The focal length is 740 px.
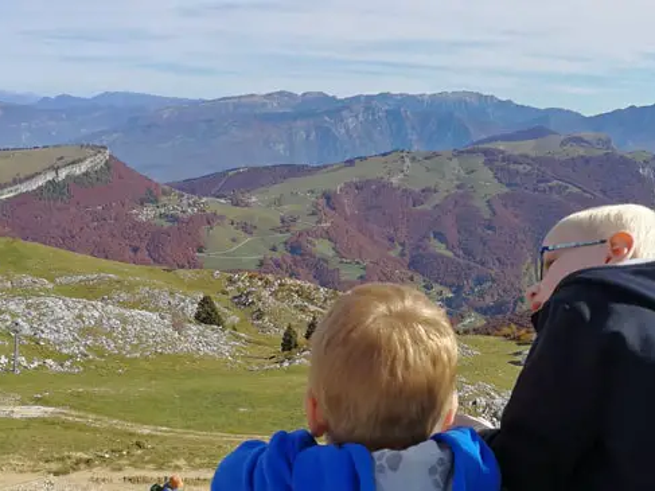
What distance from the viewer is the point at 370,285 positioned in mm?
3389

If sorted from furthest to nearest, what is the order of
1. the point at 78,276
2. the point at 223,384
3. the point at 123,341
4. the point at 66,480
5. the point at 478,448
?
the point at 78,276 → the point at 123,341 → the point at 223,384 → the point at 66,480 → the point at 478,448

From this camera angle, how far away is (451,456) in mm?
3074

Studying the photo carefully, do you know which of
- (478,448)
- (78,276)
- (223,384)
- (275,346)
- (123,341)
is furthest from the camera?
(78,276)

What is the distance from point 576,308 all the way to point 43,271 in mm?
75996

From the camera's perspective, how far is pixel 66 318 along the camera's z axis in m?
51.9

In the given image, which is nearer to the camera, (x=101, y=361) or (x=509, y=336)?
(x=101, y=361)

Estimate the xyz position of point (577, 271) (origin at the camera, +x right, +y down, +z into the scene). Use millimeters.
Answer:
(1062, 109, 3096)

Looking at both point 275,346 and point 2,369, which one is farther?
point 275,346

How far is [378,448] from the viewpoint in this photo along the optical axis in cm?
317

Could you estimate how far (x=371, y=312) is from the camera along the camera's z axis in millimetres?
3188

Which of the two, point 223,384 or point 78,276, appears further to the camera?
point 78,276

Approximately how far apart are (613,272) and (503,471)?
96cm

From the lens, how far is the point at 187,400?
39.5m

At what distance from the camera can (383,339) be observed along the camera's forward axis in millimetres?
3093

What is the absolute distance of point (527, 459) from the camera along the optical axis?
2.97 metres

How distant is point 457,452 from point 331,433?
22.7 inches

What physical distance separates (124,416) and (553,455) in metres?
35.8

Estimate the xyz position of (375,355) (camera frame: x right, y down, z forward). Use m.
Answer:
(0.20, 0.46, 3.07)

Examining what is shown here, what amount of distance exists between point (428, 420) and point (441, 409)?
8 cm

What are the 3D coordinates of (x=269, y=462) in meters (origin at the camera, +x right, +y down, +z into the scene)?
(-0.24, 0.91, 3.14)

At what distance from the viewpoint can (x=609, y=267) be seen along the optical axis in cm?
293

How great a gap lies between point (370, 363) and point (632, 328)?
3.43 ft
